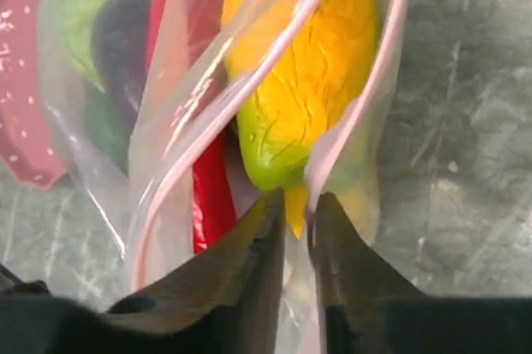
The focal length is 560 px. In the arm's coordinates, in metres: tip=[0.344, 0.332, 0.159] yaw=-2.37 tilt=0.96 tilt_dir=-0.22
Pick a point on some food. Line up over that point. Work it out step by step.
Food: pixel (321, 74)
Spot straight below the gripper: (498, 144)
Error right in the image ~ -0.023 m
Error up in the image ~ 0.035 m
Image right, in the arm's axes = (cos(yaw), sin(yaw)) = (cos(-2.37), sin(-2.37)) = (-0.717, -0.697)
Image up, in the arm's axes = (-sin(yaw), cos(yaw)) = (0.697, -0.717)
Move = error right * image right + error up * image up = -0.023 * (-0.717, -0.697) + 0.035 * (0.697, -0.717) = (0.041, -0.009) m
New position = tip + move = (0.344, 0.332) + (0.041, -0.009) = (0.385, 0.323) m
Distance to move = sqrt(0.041**2 + (-0.009)**2) = 0.042 m
Lined up already (within 0.02 m)? 0.042 >= 0.02, so no
